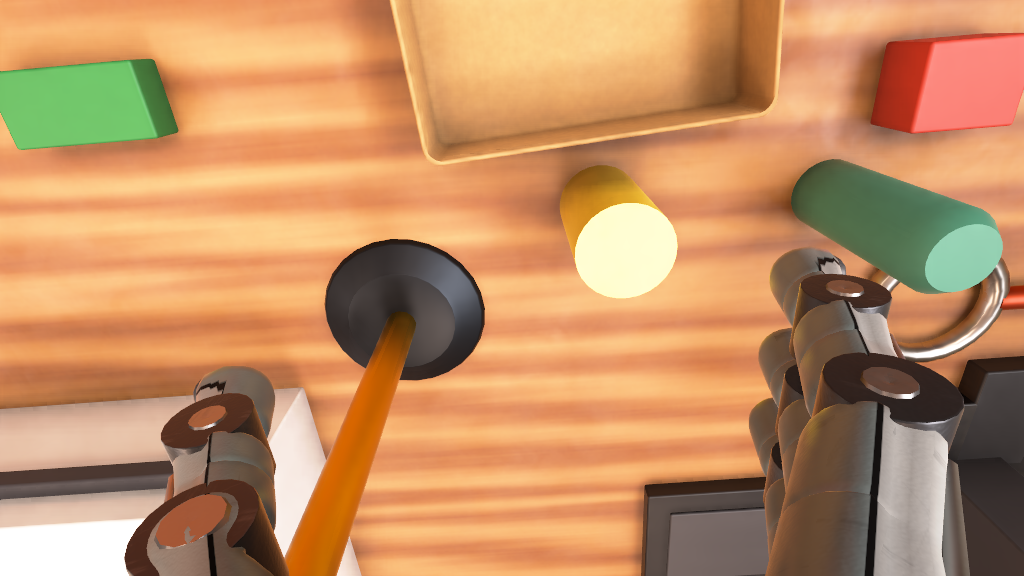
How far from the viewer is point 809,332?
83 millimetres

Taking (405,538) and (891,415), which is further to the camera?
(405,538)

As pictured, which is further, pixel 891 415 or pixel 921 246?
pixel 921 246

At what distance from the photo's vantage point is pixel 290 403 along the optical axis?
41.2 centimetres

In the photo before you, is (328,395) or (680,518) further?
(680,518)

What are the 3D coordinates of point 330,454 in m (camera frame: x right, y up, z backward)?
(-0.090, -0.082, -0.257)

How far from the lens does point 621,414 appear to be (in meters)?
0.447

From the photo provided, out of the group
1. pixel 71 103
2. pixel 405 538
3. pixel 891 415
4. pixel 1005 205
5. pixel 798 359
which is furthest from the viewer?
pixel 405 538

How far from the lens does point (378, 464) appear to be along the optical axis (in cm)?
46.9

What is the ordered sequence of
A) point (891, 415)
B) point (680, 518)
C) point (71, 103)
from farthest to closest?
point (680, 518) > point (71, 103) > point (891, 415)

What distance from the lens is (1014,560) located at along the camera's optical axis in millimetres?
374

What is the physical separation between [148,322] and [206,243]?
0.294 ft

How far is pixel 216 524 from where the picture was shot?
0.075m

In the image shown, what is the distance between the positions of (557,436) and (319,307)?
228 mm

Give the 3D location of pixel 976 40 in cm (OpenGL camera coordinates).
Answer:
(25.7, 13.7, -28.8)

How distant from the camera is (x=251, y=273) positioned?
38.8 cm

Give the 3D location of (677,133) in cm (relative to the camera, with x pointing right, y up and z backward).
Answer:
(11.0, 10.3, -34.7)

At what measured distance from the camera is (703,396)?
0.440m

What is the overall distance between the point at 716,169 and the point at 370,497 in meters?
0.410

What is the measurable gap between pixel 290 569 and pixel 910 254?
31.6cm

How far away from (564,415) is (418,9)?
32.4cm

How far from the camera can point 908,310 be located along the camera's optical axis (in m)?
0.406

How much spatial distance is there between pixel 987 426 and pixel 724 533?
0.233 metres
